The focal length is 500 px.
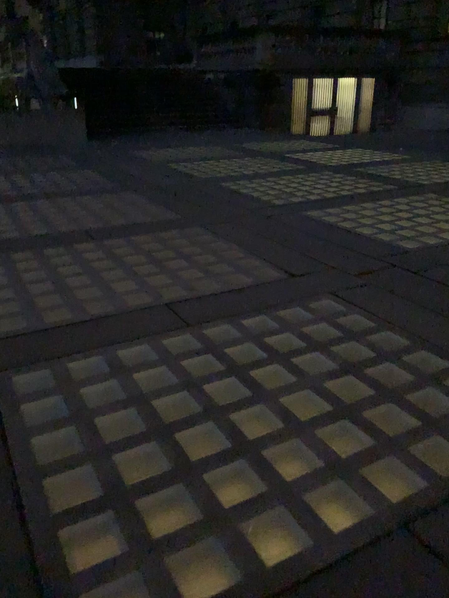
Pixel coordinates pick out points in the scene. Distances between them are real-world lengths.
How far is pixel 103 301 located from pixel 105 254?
98cm

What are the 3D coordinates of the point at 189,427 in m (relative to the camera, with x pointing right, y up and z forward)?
(-0.15, -0.59, 2.17)

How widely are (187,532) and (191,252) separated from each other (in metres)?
2.93

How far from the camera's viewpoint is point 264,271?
3939 mm

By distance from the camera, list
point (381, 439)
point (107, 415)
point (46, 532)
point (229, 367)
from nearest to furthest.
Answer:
point (46, 532)
point (381, 439)
point (107, 415)
point (229, 367)

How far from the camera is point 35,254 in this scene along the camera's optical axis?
14.0ft

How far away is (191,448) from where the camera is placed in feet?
6.72

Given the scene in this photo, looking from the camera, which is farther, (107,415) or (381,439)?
(107,415)

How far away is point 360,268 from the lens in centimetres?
398

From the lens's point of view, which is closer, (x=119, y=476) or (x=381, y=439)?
(x=119, y=476)

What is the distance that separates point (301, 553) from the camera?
5.19 feet

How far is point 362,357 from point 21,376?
71.1 inches

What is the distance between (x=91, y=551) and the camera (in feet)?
5.20

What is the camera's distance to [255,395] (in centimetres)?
241

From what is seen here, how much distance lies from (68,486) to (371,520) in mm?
1099

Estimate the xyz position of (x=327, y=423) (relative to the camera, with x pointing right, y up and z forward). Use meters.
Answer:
(0.46, -0.58, 2.20)

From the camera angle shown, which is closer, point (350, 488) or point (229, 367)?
point (350, 488)

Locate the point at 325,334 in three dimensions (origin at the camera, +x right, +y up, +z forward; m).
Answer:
(0.61, -0.25, 2.98)

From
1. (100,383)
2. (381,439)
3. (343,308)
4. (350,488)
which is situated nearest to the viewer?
(350,488)

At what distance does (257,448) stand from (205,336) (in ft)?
3.32

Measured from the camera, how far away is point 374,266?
4.03 metres

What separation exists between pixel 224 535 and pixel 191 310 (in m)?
1.77

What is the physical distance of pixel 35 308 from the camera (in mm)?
3283
